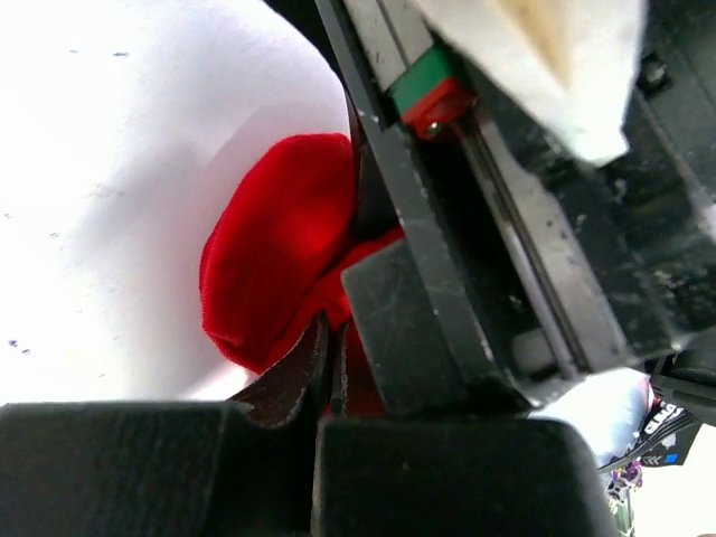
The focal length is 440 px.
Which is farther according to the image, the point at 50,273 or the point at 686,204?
the point at 50,273

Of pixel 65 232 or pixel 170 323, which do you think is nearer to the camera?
pixel 65 232

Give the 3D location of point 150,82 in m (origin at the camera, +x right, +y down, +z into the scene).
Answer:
(-0.053, -0.049, 0.112)

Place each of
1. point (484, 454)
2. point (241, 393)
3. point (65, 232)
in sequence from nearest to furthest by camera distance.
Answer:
point (484, 454), point (241, 393), point (65, 232)

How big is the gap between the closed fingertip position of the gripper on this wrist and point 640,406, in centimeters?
67.3

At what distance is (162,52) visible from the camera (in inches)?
4.41

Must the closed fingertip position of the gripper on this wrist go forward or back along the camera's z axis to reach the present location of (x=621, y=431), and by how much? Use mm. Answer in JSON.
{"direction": "forward", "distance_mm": 449}

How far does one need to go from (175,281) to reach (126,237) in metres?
0.019

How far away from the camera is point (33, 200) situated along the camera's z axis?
0.102 m

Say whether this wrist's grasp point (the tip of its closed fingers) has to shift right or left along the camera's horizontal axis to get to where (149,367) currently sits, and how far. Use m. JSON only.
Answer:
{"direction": "left", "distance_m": 0.057}

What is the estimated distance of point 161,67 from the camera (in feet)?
0.370

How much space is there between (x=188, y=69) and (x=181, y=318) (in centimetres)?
7.2

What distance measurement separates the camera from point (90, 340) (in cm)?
11.9

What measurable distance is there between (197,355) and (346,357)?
0.063m

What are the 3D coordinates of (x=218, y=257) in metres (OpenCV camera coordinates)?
(-0.039, -0.004, 0.124)

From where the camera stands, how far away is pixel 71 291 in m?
0.113

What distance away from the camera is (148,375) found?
0.132 meters

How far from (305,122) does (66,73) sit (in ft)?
0.222

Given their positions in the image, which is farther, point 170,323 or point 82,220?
point 170,323

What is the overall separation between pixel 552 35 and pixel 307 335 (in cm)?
9.4

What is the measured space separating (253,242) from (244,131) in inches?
1.34

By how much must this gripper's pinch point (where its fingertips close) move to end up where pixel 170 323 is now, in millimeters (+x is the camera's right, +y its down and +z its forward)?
(-51, -2, -16)

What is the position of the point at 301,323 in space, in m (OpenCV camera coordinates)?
(-0.018, 0.017, 0.142)

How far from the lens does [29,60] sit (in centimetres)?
9.6

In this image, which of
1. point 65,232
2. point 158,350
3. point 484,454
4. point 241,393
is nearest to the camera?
point 484,454

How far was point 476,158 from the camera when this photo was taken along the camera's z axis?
56mm

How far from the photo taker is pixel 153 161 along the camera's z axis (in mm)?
118
